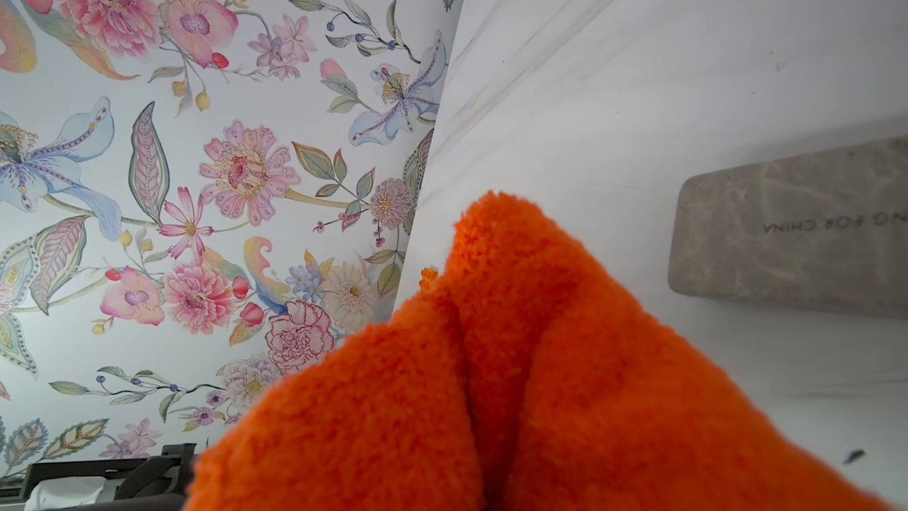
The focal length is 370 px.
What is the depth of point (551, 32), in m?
0.393
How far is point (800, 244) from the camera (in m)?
0.169
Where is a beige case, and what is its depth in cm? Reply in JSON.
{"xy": [822, 228], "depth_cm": 16.3}
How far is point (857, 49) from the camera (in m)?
0.183
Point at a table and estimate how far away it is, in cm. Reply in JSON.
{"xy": [650, 95], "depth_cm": 28.0}
